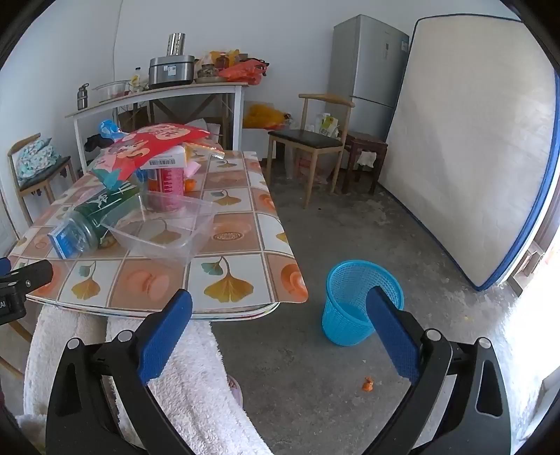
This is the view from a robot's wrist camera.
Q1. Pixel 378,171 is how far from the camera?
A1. about 1.510 meters

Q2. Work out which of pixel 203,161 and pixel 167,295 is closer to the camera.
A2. pixel 167,295

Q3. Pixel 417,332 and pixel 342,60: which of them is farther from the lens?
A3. pixel 342,60

